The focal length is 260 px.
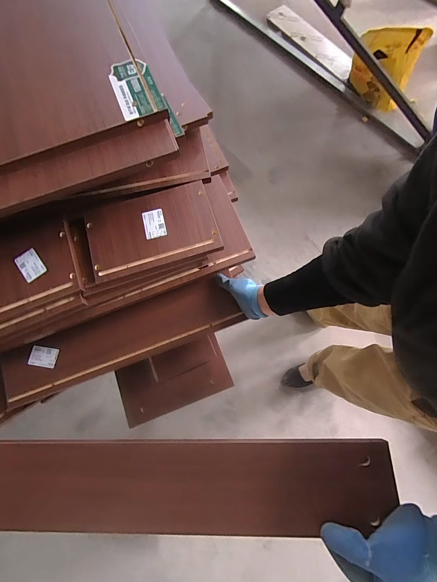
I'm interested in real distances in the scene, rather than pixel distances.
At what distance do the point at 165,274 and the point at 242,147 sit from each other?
138.3 cm

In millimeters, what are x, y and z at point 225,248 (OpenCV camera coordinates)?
(15, -90, 557)

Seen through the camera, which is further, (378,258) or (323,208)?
(323,208)

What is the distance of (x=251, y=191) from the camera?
147.3 centimetres

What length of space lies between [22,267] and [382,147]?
1.94m

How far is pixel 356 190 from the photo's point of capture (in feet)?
5.01

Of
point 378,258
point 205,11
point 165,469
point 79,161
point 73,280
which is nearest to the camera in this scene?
point 378,258

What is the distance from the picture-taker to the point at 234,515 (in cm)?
31.7

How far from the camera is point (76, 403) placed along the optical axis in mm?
1247

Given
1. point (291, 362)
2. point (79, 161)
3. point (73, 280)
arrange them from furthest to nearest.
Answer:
1. point (291, 362)
2. point (73, 280)
3. point (79, 161)

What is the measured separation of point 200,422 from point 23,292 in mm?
943

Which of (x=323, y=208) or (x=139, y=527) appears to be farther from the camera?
(x=323, y=208)

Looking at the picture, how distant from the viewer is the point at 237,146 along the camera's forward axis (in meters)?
1.61

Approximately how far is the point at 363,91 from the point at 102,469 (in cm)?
223.2

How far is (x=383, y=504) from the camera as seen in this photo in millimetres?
310

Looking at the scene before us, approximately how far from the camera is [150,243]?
513mm

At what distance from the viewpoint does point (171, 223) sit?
526mm

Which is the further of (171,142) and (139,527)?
(171,142)

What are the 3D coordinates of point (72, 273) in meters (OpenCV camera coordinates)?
(-0.276, -0.033, 0.501)

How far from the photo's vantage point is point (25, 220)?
54.3 cm

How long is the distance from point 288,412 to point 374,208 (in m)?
1.19

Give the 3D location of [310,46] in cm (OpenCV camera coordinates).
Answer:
(64.3, -171.4, 185.6)

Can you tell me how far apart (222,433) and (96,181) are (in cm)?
110.8
